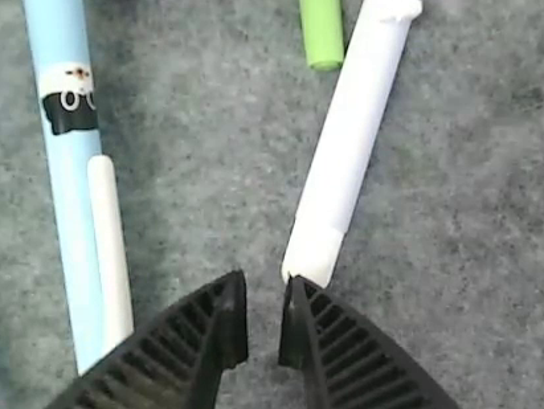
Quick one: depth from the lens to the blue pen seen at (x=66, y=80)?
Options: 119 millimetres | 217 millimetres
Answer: 119 millimetres
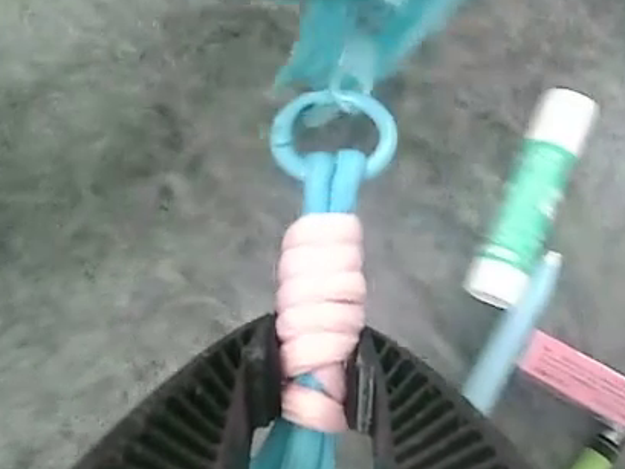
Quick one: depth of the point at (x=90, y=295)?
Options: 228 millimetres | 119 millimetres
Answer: 228 millimetres
